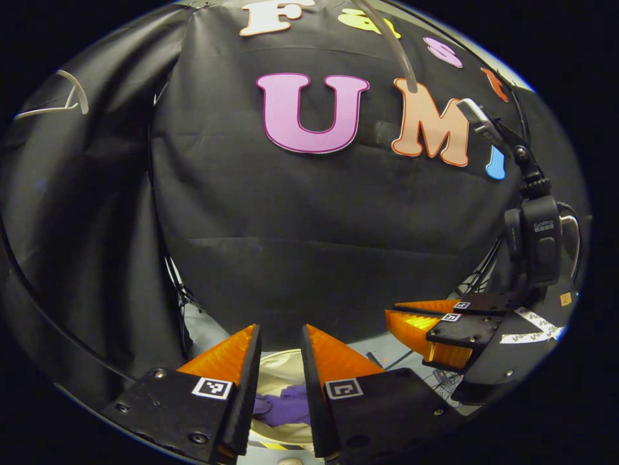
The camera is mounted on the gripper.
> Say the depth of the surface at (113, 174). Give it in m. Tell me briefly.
The range from the camera to the surface at (113, 174) is 0.291 m.
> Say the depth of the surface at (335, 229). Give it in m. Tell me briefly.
The range from the camera to the surface at (335, 229) is 0.570 m.
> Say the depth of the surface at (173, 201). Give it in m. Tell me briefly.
The range from the camera to the surface at (173, 201) is 0.490 m.
